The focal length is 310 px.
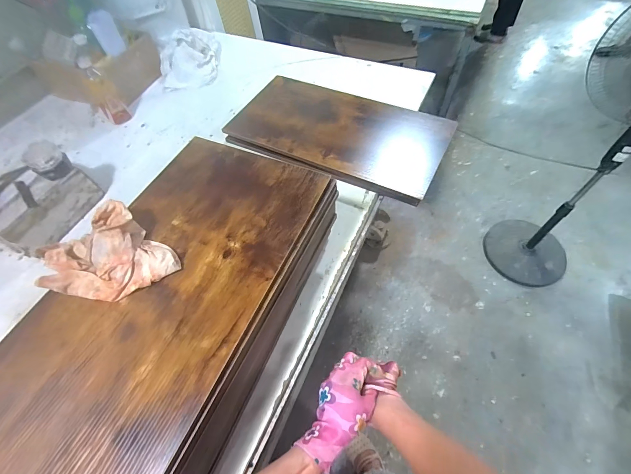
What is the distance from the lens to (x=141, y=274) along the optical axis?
0.403m

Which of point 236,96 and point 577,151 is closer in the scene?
point 236,96

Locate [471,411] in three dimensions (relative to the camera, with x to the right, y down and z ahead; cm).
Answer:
(63.6, 71.1, 124.7)

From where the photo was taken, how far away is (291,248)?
0.436 meters

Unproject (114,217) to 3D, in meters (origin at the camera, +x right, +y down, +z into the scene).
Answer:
(-0.273, -0.027, 0.417)

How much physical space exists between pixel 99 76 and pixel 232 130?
15.42 inches

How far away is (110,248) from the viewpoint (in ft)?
1.289

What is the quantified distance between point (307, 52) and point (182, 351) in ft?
3.431

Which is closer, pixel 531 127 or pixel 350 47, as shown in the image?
pixel 350 47

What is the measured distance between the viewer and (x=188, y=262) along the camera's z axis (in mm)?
427

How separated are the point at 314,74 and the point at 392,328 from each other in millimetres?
1102

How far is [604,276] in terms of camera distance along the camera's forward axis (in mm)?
1523

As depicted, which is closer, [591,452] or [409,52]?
[591,452]

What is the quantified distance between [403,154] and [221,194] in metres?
0.455

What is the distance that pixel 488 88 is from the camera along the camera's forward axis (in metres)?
2.332

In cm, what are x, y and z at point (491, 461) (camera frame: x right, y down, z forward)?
(66.4, 84.4, 115.5)

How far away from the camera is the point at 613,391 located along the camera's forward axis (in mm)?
1258

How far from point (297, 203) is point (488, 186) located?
1664 millimetres

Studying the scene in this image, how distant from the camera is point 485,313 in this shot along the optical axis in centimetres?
142.3

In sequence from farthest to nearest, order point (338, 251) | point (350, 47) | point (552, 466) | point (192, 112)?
point (350, 47) > point (552, 466) > point (192, 112) > point (338, 251)

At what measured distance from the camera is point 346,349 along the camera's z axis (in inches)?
54.58

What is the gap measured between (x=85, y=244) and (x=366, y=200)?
54.0 cm

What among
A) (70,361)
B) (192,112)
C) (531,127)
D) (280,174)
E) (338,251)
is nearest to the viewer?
(70,361)
